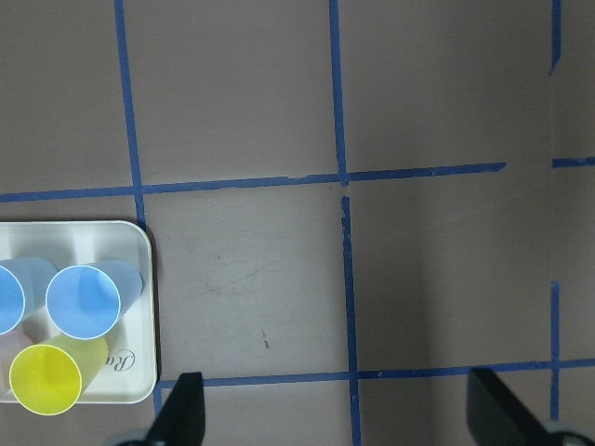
The surface at (x=248, y=345) is at a depth of 513 mm.
The depth of the surface at (x=300, y=194) is 492 mm.
The surface at (x=116, y=146) lies at roughly 489 mm from the camera.
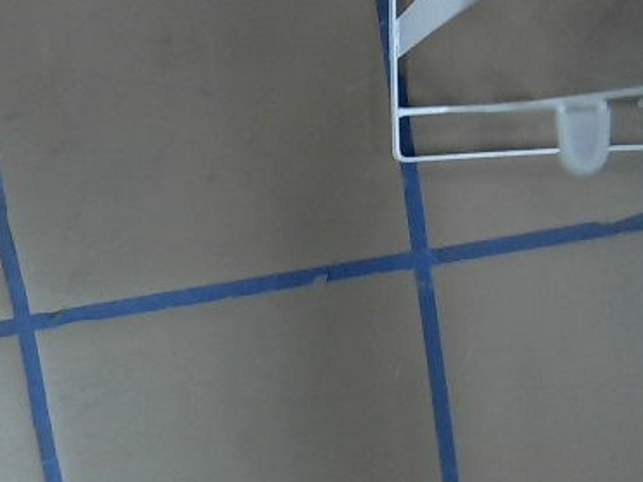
The surface at (x=372, y=170) is at a depth of 467 mm.
The depth of the surface at (x=495, y=448) is 487 mm.
The surface at (x=125, y=399) lies at roughly 468 mm from the camera.
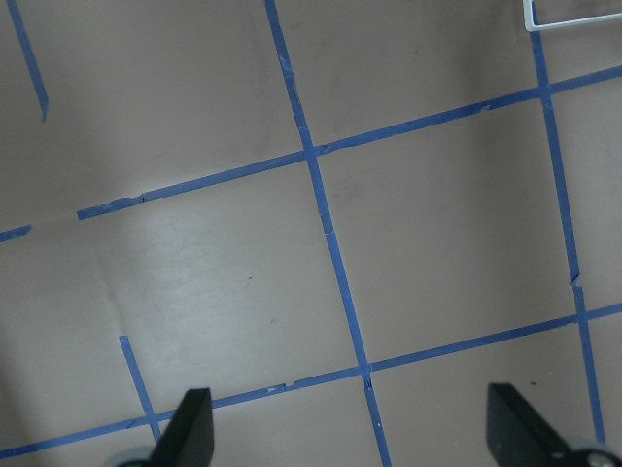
The surface at (x=434, y=194) is at a depth of 455 mm.
The depth of the surface at (x=203, y=449) is 134 mm.
The surface at (x=132, y=93) lies at roughly 441 mm from the camera.
